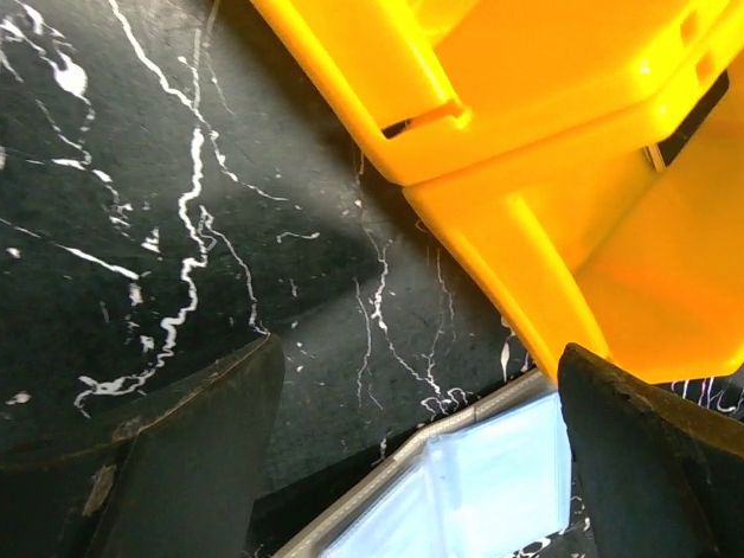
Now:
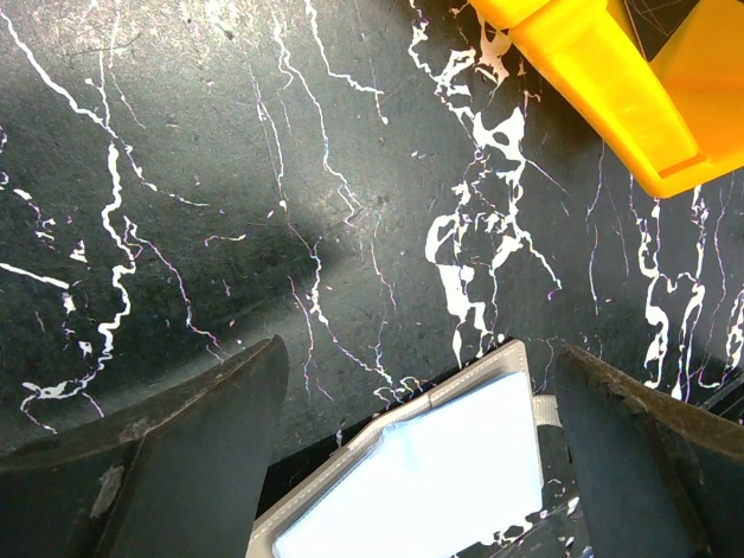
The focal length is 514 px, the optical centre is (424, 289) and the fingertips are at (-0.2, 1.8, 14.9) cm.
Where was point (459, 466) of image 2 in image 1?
[495, 481]
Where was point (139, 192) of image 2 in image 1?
[219, 181]
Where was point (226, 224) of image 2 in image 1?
[301, 221]
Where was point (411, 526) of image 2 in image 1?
[443, 540]
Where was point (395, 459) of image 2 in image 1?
[437, 472]
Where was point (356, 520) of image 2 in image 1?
[396, 533]
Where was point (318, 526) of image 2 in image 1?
[363, 537]
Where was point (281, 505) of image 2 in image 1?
[328, 515]
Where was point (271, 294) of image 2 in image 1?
[336, 296]
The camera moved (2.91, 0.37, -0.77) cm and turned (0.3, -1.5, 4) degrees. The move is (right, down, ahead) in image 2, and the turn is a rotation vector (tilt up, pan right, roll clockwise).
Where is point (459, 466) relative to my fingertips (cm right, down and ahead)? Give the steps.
Match in image 1: (495, 481)
Lens distortion: small
With the camera's turn undone = (495, 481) rotated by (-0.3, 1.5, -4) degrees = (522, 479)
Shift in x = 522 - 459 = 63 px
Pixels from centre = 522 - 424 = 98 px
Depth = (focal length * move right - pixels from centre * move ahead) / shift = (514 * 2.91 - 98 * (-0.77)) / 63 = (1495.74 - (-75.46)) / 63 = 1571.2 / 63 = 24.9 cm
Right of the camera = (x - centre x) * depth / focal length = (459 - 424) * 24.9 / 514 = 1.7 cm
Down from the camera = (y - centre y) * depth / focal length = (466 - 289) * 24.9 / 514 = 8.6 cm
Offset = (right, down, depth) - fingertips = (1.7, 8.6, 24.9) - (-0.2, 1.8, 14.9) = (1.9, 6.8, 10.0) cm
Between the fingers? no
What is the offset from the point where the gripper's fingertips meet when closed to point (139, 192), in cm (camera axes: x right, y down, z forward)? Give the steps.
Match in image 1: (219, 181)
Lens distortion: small
With the camera's turn undone = (219, 181) rotated by (-0.3, 1.5, -4) degrees = (228, 199)
Shift in x = 228 - 139 = 89 px
Pixels from centre = 228 - 424 = -196 px
Depth = (focal length * move right - pixels from centre * move ahead) / shift = (514 * 2.91 - (-196) * (-0.77)) / 89 = (1495.74 - 150.92) / 89 = 1344.82 / 89 = 15.1 cm
Right of the camera = (x - centre x) * depth / focal length = (139 - 424) * 15.1 / 514 = -8.4 cm
Down from the camera = (y - centre y) * depth / focal length = (192 - 289) * 15.1 / 514 = -2.8 cm
Offset = (right, down, depth) - fingertips = (-8.4, -2.8, 15.1) - (-0.2, 1.8, 14.9) = (-8.2, -4.6, 0.2) cm
Between the fingers? no
